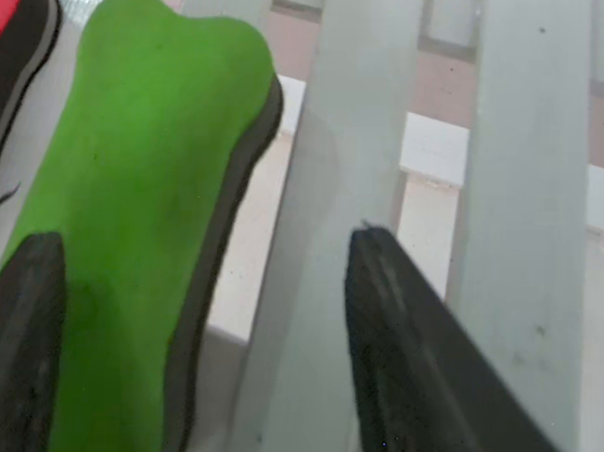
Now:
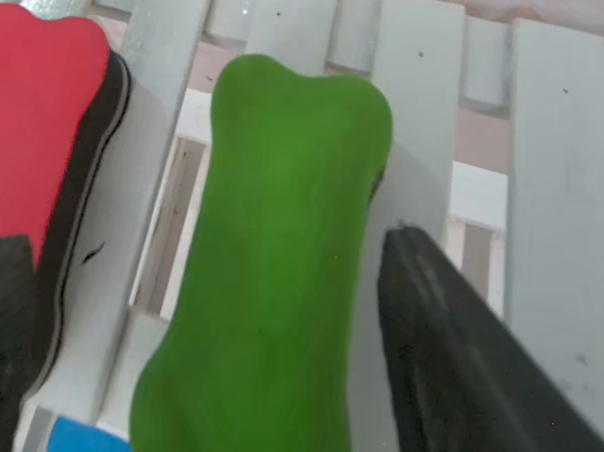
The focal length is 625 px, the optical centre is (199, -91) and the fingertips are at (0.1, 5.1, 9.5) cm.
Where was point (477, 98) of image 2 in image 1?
[440, 38]
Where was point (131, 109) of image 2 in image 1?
[59, 46]
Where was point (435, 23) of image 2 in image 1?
out of view
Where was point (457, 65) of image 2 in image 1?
[420, 0]
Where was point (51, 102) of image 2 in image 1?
out of view
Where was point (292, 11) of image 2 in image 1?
out of view
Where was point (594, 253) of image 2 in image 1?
[563, 216]
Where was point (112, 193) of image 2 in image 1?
[30, 133]
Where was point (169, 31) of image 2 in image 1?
out of view
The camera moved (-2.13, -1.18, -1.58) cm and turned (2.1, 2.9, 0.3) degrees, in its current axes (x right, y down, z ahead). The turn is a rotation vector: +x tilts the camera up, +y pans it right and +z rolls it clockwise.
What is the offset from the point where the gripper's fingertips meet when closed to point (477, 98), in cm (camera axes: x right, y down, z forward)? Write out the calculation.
Match in image 1: (440, 38)
Lens distortion: small
Without the rotation = (440, 38) rotated by (-2.1, -2.9, -0.3) degrees = (407, 58)
Shift in x = 407 − 477 = -70 px
Pixels from centre = 407 − 199 = 208 px
Depth = (focal length × move right − pixels from centre × move ahead) / shift = (625 × (-2.13) − 208 × (-1.58)) / (-70) = (-1331.25 − (-328.64)) / (-70) = -1002.61 / (-70) = 14.3 cm
Right of the camera ≈ 6.4 cm
Down from the camera ≈ 4.0 cm
Offset = (right, down, depth) − fingertips = (6.4, 4.0, 14.3) − (0.1, 5.1, 9.5) = (6.3, -1.1, 4.8) cm
Between the fingers? no
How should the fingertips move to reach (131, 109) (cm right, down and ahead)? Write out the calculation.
Match in image 1: (59, 46)
Lens distortion: small
Without the rotation = (59, 46) rotated by (-2.1, -2.9, -0.3) degrees = (25, 73)
Shift in x = 25 − 131 = -106 px
Pixels from centre = 25 − 199 = -174 px
Depth = (focal length × move right − pixels from centre × move ahead) / shift = (625 × (-2.13) − (-174) × (-1.58)) / (-106) = (-1331.25 − 274.92) / (-106) = -1606.17 / (-106) = 15.2 cm
Right of the camera ≈ -1.6 cm
Down from the camera ≈ 4.5 cm
Offset = (right, down, depth) − fingertips = (-1.6, 4.5, 15.2) − (0.1, 5.1, 9.5) = (-1.7, -0.6, 5.7) cm
Between the fingers? no
